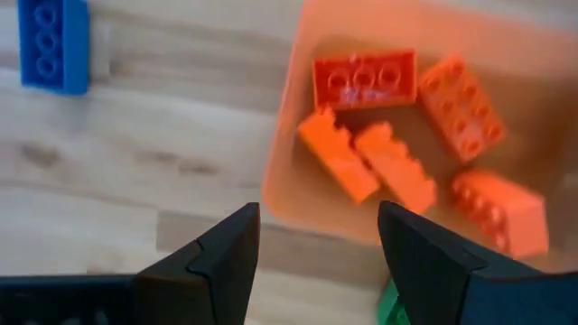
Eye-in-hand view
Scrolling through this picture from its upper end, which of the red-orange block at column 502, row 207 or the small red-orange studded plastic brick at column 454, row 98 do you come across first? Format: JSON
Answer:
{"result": "the small red-orange studded plastic brick"}
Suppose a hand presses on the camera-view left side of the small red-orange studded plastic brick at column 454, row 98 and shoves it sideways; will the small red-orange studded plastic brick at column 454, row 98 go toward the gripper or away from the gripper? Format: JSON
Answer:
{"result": "away from the gripper"}
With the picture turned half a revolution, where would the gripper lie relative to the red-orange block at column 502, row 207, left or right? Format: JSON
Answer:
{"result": "right"}
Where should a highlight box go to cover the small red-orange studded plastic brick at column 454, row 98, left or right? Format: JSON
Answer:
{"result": "right"}
